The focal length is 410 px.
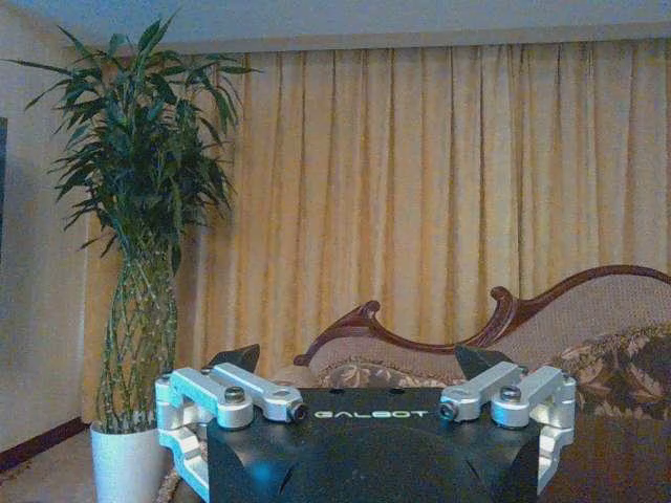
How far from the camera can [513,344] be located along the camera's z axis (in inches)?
68.67

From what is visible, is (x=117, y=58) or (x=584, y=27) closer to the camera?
(x=584, y=27)

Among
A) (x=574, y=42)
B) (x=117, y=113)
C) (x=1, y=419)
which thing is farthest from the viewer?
(x=574, y=42)

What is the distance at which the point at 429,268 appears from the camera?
234.1cm

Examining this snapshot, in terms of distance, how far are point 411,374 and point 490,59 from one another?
1.844m

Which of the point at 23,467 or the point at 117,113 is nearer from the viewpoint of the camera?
the point at 117,113

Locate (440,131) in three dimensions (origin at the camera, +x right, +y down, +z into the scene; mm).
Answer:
(597, -717, 2370)

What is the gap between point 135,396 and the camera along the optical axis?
1824mm

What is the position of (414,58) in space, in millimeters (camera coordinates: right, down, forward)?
(456, -1164, 2415)

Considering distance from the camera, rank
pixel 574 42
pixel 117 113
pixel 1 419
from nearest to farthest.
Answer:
pixel 117 113 → pixel 1 419 → pixel 574 42

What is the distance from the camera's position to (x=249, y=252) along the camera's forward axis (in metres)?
2.473

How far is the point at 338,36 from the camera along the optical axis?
227.2cm

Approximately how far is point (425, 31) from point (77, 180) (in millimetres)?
1870

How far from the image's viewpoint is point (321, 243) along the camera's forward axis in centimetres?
243.2

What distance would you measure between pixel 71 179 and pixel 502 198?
2.103 m

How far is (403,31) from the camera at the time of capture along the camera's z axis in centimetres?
220.5

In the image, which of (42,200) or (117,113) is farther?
(42,200)

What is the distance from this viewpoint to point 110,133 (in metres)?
1.716

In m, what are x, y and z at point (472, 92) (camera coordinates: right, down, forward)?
(0.775, -0.937, 2.354)

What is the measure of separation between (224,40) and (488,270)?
1.974 metres

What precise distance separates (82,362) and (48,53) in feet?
5.892

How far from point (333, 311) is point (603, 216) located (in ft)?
5.227

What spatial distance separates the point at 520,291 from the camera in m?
2.283
